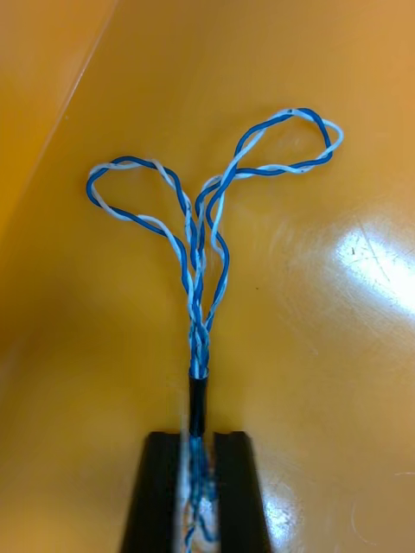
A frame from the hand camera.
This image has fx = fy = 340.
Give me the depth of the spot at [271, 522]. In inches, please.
About 4.5 inches from the camera.
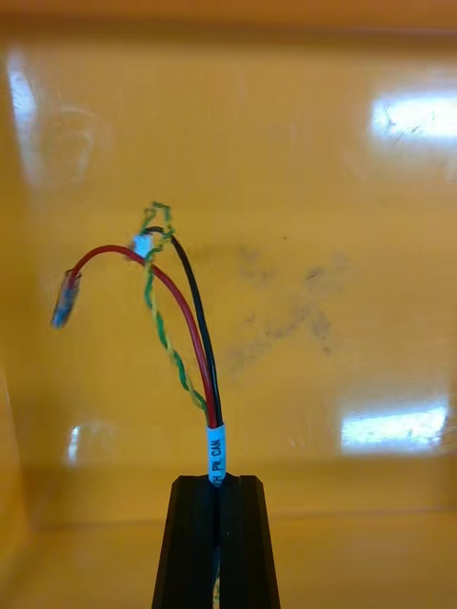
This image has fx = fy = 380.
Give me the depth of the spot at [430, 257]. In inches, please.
About 7.6 inches from the camera.
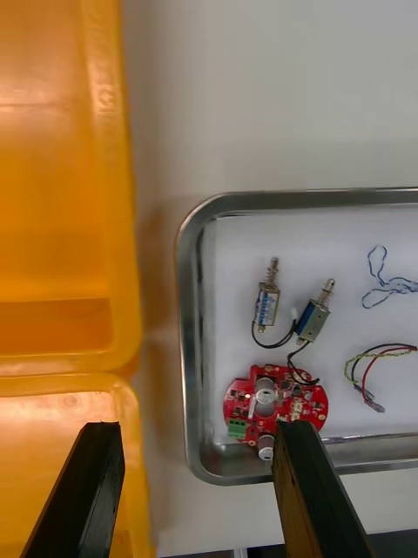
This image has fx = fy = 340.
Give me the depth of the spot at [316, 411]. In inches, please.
About 11.7 inches from the camera.
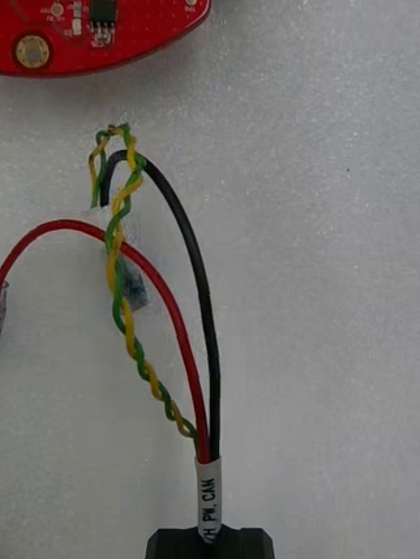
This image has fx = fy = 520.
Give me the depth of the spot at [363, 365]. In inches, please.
About 5.0 inches from the camera.
